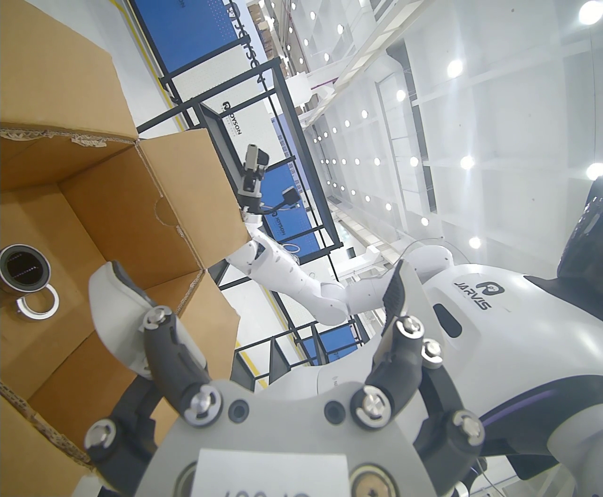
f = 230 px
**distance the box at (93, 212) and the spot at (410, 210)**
6188mm

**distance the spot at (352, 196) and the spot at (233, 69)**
4952mm

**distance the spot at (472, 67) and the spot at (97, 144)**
5317mm

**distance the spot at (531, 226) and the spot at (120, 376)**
5516mm

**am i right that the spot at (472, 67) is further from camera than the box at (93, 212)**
yes

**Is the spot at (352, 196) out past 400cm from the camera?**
yes

